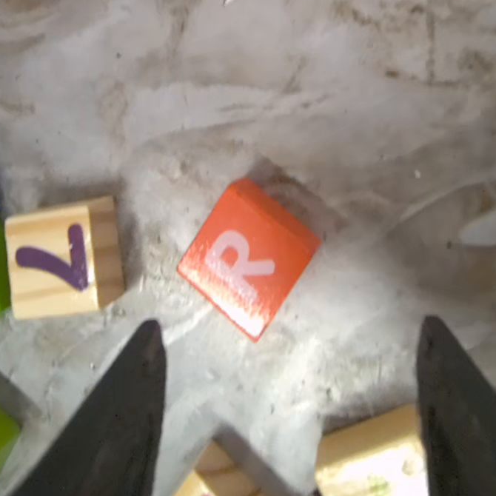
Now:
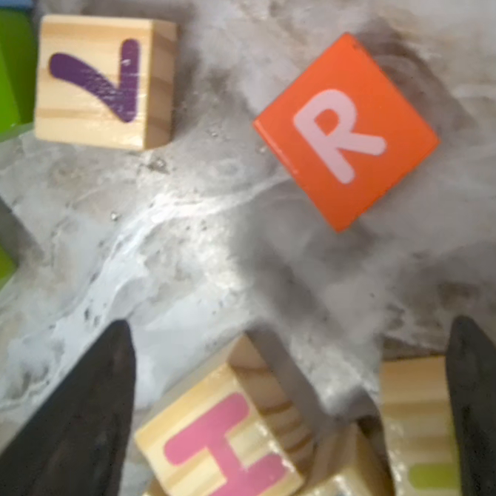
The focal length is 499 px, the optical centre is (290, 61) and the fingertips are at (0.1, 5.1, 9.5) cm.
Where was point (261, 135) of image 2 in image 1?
[185, 276]
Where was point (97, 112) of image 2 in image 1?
[58, 288]
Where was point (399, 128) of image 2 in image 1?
[282, 249]
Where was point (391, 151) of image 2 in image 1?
[279, 269]
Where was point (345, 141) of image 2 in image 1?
[245, 269]
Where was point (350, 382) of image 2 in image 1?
[301, 461]
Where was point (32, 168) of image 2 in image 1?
[21, 339]
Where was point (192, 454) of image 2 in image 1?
out of view
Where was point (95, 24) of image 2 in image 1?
[46, 217]
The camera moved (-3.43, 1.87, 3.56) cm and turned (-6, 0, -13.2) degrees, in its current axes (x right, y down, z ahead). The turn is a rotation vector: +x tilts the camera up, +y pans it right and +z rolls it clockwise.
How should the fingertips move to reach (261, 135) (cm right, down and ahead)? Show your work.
Same point in image 1: (185, 276)
Lens distortion: small
With the camera's turn undone = (185, 276) rotated by (6, 0, 13.2) degrees = (150, 189)
Parallax in x = 150 - 261 = -111 px
Pixels from centre = 150 - 290 = -140 px
Depth = (focal length * move right - pixels from centre * move ahead) / parallax = (499 * (-3.43) - (-140) * 3.56) / (-111) = (-1711.57 - (-498.4)) / (-111) = -1213.17 / (-111) = 10.9 cm
Right of the camera = (x - centre x) * depth / focal length = (261 - 290) * 10.9 / 499 = -0.6 cm
Down from the camera = (y - centre y) * depth / focal length = (135 - 61) * 10.9 / 499 = 1.6 cm
Offset = (right, down, depth) - fingertips = (-0.6, 1.6, 10.9) - (0.1, 5.1, 9.5) = (-0.7, -3.5, 1.4) cm
Between the fingers? no
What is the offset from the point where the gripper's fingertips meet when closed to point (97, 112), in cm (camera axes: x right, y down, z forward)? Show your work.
Same point in image 1: (58, 288)
Lens distortion: small
With the camera's turn undone = (58, 288) rotated by (6, 0, 13.2) degrees = (28, 172)
Parallax in x = 28 - 97 = -69 px
Pixels from centre = 28 - 290 = -262 px
Depth = (focal length * move right - pixels from centre * move ahead) / parallax = (499 * (-3.43) - (-262) * 3.56) / (-69) = (-1711.57 - (-932.72)) / (-69) = -778.85 / (-69) = 11.3 cm
Right of the camera = (x - centre x) * depth / focal length = (97 - 290) * 11.3 / 499 = -4.4 cm
Down from the camera = (y - centre y) * depth / focal length = (112 - 61) * 11.3 / 499 = 1.2 cm
Offset = (right, down, depth) - fingertips = (-4.4, 1.2, 11.3) - (0.1, 5.1, 9.5) = (-4.5, -3.9, 1.8) cm
Between the fingers? no
